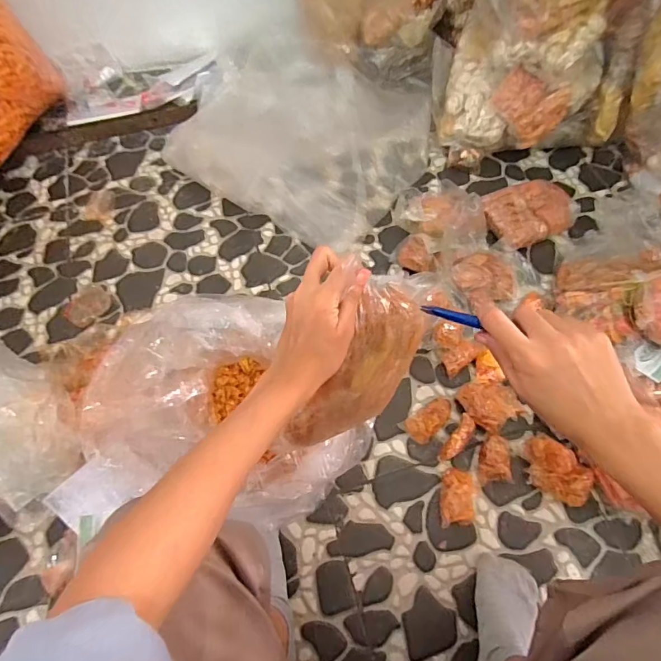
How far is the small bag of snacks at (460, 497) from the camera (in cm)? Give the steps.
Endpoints: (458, 469), (456, 524)
Physical size ≈ 8.7 cm
Size in the image = √((458 − 456)² + (524 − 469)²) = 55 px
Focal length ≈ 450 px
Depth = focal length × physical size ÷ size in the image = 450 × 8.7 ÷ 55 = 71.2 cm
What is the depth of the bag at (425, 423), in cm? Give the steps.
Endpoints: (410, 438), (448, 400)
Physical size ≈ 9.3 cm
Size in the image = √((448 − 410)² + (438 − 400)²) = 54 px
Depth = focal length × physical size ÷ size in the image = 450 × 9.3 ÷ 54 = 77.5 cm
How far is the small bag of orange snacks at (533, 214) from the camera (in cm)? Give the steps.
Endpoints: (488, 227), (570, 198)
Physical size ≈ 19.0 cm
Size in the image = √((570 − 488)² + (227 − 198)²) = 87 px
Depth = focal length × physical size ÷ size in the image = 450 × 19.0 ÷ 87 = 98.3 cm
